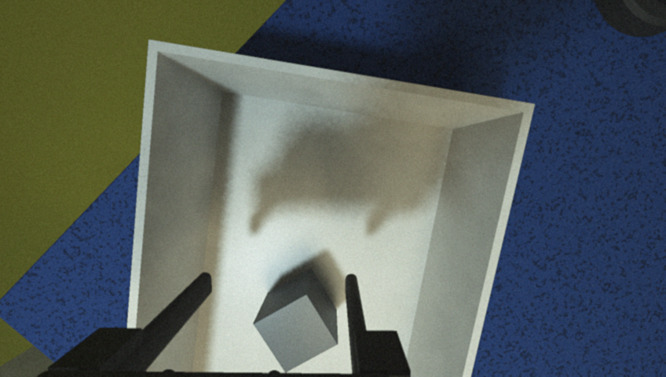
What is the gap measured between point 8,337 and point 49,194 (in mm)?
634

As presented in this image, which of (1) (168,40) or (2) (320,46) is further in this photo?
(1) (168,40)

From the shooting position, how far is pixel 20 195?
1.01 meters

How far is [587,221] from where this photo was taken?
23.3 cm

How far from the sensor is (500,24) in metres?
0.21

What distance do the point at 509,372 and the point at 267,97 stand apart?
334 mm

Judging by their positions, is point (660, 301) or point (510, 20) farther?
point (660, 301)

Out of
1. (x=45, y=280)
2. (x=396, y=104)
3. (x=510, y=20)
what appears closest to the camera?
(x=396, y=104)

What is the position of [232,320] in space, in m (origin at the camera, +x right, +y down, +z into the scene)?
(-0.091, 0.119, 0.237)

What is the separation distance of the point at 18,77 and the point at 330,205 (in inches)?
56.00

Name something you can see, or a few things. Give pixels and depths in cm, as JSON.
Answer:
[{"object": "bin", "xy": [319, 202], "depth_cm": 22.6}, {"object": "cube", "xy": [298, 320], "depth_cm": 19.0}]

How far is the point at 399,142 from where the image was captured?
0.725ft

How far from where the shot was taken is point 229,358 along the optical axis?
0.24 m

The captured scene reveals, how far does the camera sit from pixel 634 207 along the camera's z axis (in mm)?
232

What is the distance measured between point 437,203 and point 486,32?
0.14 m

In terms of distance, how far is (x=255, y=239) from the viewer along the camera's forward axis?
22.9 cm

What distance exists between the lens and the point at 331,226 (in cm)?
22.9

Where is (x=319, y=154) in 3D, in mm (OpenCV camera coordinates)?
(-12, -29, 222)
